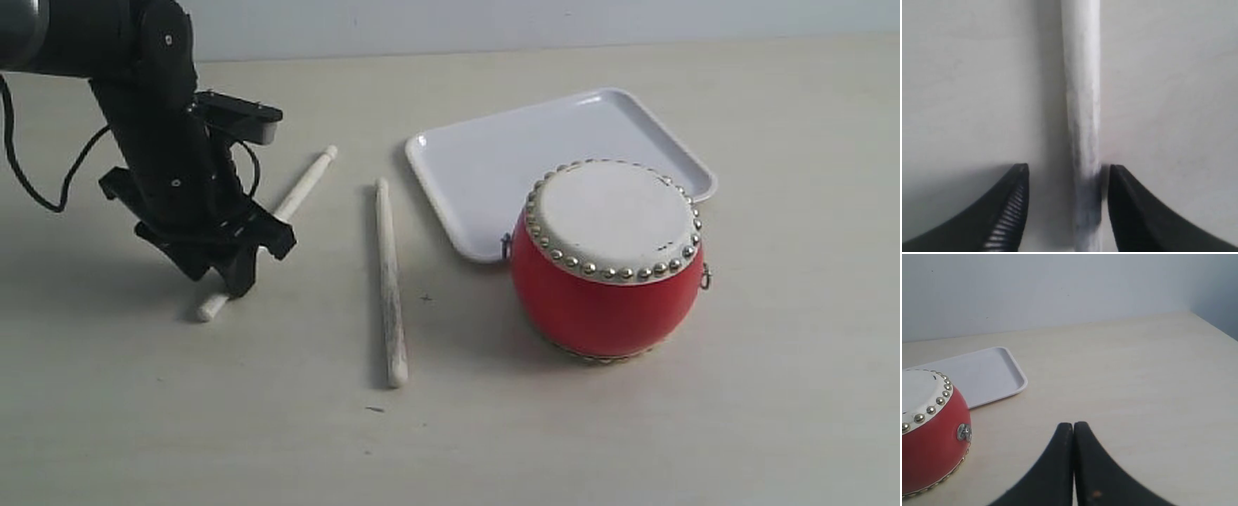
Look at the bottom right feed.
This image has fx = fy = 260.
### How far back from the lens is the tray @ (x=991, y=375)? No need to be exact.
Roughly 50 cm.

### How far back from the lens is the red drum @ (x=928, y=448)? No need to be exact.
Roughly 27 cm.

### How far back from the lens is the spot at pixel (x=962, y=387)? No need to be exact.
Roughly 47 cm.

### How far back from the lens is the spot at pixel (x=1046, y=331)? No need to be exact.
Roughly 67 cm.

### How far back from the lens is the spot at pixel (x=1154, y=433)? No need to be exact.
Roughly 36 cm.

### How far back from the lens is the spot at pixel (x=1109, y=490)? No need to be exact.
Roughly 7 cm.

